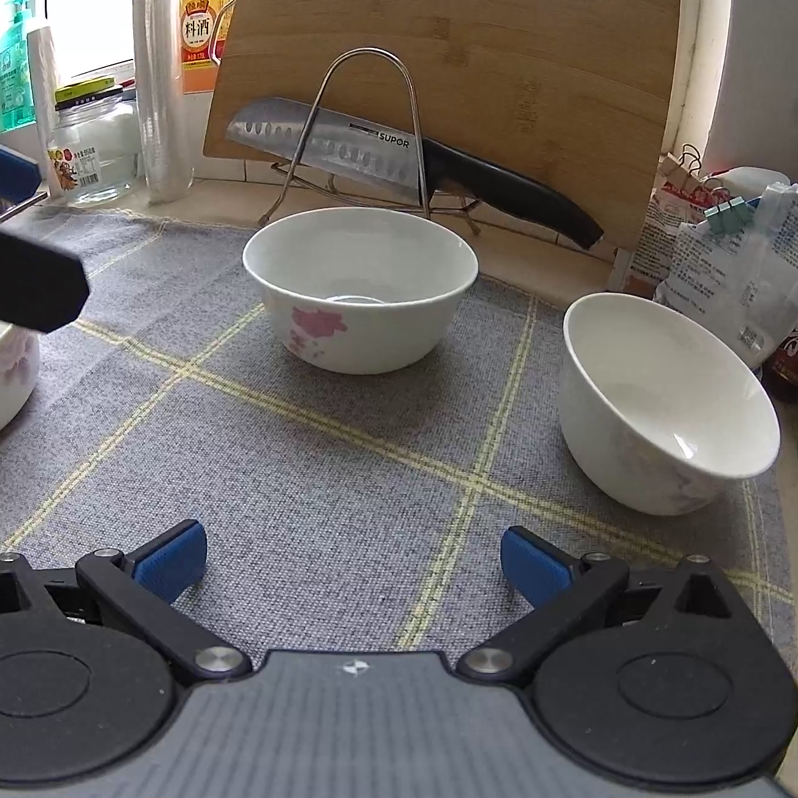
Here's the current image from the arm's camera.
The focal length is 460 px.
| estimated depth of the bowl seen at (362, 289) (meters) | 0.250 |
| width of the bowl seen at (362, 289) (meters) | 0.081 |
